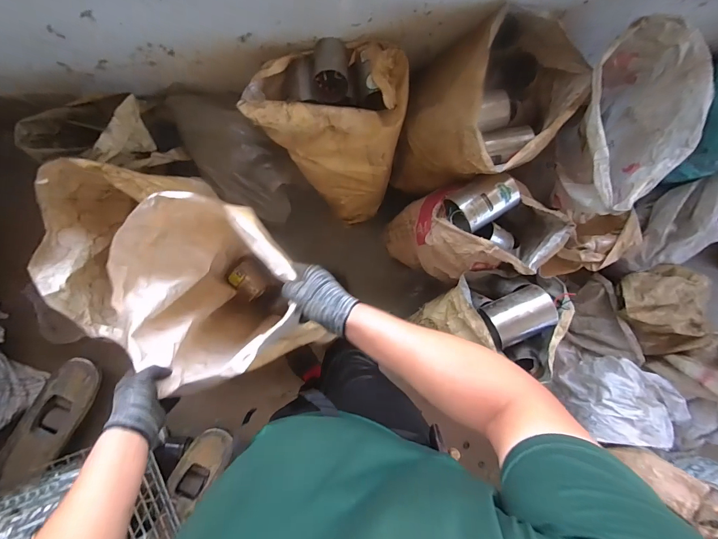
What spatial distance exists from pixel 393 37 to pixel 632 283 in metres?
1.244

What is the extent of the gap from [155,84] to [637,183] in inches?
52.87

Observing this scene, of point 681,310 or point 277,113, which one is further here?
point 681,310

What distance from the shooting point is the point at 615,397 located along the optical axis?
126.5 centimetres

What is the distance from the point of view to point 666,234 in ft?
4.672

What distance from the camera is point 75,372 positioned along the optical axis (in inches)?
46.64

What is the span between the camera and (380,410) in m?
0.779

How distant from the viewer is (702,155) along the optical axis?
1305mm

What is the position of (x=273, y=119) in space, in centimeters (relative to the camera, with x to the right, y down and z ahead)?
(-21.4, -37.6, 88.2)

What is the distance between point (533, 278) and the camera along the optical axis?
101.8cm

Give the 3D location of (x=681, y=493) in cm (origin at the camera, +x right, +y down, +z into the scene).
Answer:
(92.3, 64.1, 100.6)

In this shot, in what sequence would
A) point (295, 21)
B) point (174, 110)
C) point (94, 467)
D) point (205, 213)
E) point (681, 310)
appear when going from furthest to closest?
point (681, 310) > point (174, 110) > point (295, 21) > point (205, 213) > point (94, 467)

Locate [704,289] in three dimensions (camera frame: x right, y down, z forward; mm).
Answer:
(1298, 76, 1321)

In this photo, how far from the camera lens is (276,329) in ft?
1.784

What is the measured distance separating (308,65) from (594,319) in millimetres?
1404

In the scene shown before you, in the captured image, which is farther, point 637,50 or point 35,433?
point 35,433

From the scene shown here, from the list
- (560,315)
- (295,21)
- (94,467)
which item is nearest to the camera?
(94,467)

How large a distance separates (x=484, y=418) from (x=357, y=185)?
2.847ft

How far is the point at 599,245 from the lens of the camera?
1.252m

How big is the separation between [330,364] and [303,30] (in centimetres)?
86.6

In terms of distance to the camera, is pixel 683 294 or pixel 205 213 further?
pixel 683 294

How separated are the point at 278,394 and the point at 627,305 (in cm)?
136.5

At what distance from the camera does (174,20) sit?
0.820 m
